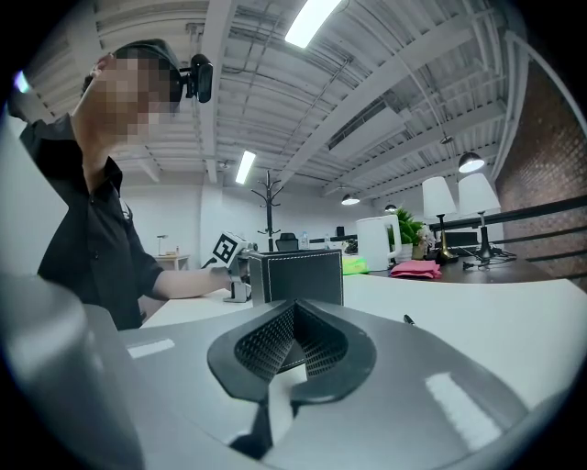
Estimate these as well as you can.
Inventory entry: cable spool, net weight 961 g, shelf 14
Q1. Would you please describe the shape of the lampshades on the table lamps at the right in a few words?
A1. Tapered, like cut-off cones

Q2. Which is further into the scene, the point at (x=338, y=137) or the spot located at (x=295, y=278)?
A2. Probably the point at (x=338, y=137).

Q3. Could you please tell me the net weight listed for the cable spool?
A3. 961 g

Q4. Work out which of the point at (x=319, y=184) and the point at (x=221, y=205) is closer to the camera.
A4. the point at (x=221, y=205)

Q5. Is the point at (x=224, y=222) at a shallower depth than the point at (x=371, y=307)? True or false?
A5. False.

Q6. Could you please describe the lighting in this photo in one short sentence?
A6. The room is brightly lit, with glowing ceiling lights overhead.

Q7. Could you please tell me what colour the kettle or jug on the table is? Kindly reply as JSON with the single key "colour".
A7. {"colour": "white"}

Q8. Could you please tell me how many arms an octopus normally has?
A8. An octopus normally has eight arms.

